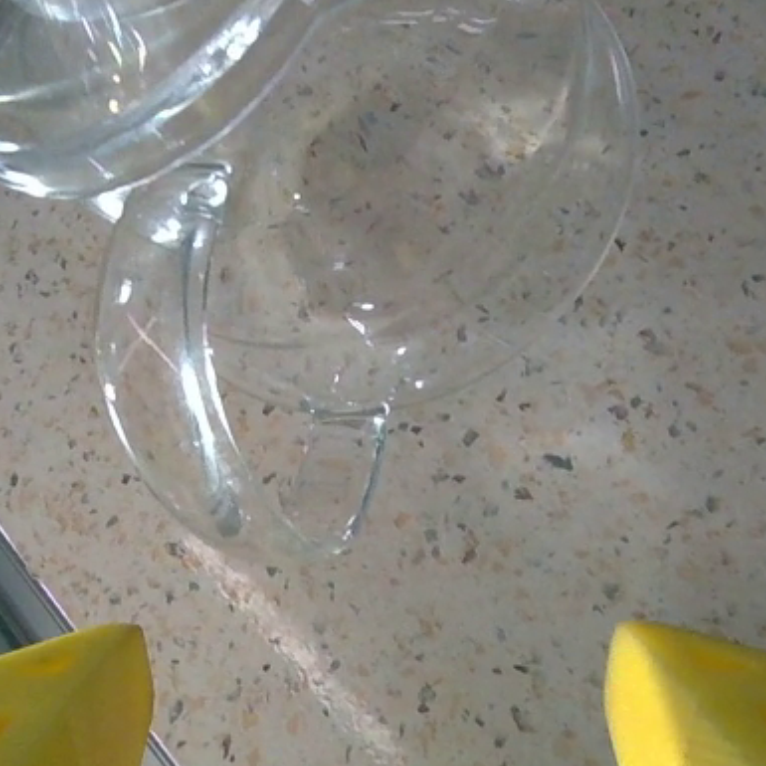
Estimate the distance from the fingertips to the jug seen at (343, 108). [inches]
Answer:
~5.5 inches
